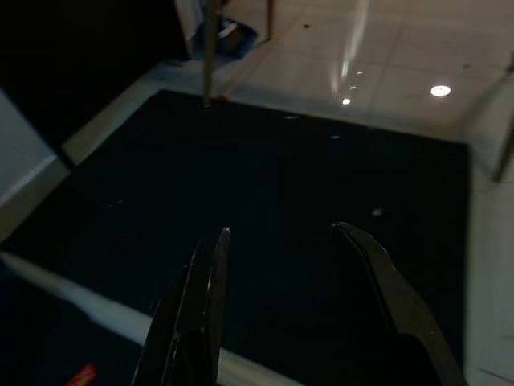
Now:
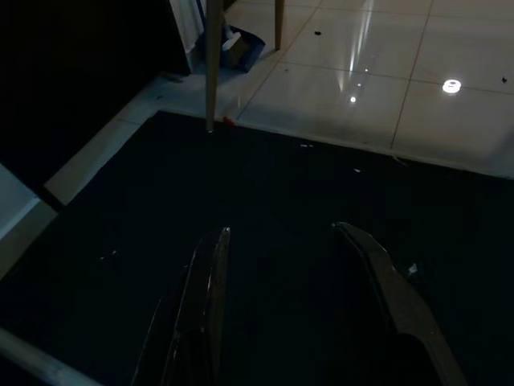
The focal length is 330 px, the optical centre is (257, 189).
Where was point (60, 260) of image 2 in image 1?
[72, 208]
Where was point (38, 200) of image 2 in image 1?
[55, 157]
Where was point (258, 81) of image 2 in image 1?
[251, 66]
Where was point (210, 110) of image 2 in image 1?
[206, 88]
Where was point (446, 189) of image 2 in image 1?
[409, 150]
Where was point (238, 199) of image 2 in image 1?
[230, 159]
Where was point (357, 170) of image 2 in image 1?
[334, 137]
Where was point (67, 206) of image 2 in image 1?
[78, 166]
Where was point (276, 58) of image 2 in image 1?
[268, 47]
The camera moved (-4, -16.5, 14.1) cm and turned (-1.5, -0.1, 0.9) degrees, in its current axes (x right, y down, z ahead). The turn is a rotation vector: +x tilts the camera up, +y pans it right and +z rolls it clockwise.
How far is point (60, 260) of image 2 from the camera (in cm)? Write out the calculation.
In image 1: (72, 208)
Lens distortion: small
With the camera's turn undone = (72, 208) rotated by (1.5, 0.1, -0.9) degrees = (73, 202)
Parallax in y = 202 - 260 = -58 px
Pixels from centre = 202 - 189 = 13 px
Depth = (focal length * move down - pixels from centre * move ahead) / parallax = (330 * (-16.5) - 13 * 14.1) / (-58) = (-5445 - 183.3) / (-58) = -5628.3 / (-58) = 97.0 cm
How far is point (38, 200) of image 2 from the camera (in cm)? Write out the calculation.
In image 1: (55, 157)
Lens distortion: small
With the camera's turn undone = (55, 157) rotated by (1.5, 0.1, -0.9) degrees = (55, 151)
Parallax in y = 151 - 200 = -49 px
Pixels from centre = 151 - 189 = -38 px
Depth = (focal length * move down - pixels from centre * move ahead) / parallax = (330 * (-16.5) - (-38) * 14.1) / (-49) = (-5445 - (-535.8)) / (-49) = -4909.2 / (-49) = 100.2 cm
